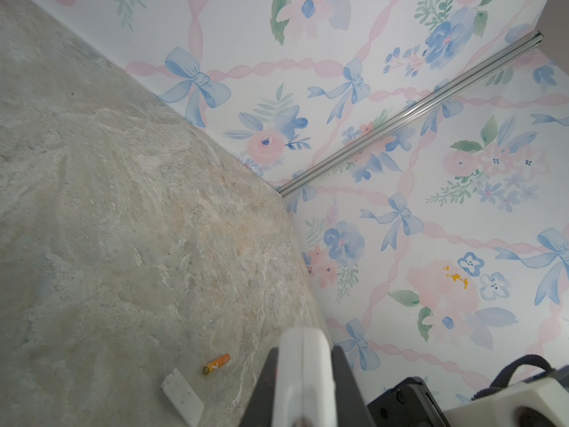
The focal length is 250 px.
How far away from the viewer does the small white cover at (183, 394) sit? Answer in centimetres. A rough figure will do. 27 cm
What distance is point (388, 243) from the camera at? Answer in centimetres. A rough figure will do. 77 cm
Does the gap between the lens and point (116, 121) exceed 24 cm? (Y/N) Y
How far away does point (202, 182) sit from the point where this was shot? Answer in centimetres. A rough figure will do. 51 cm
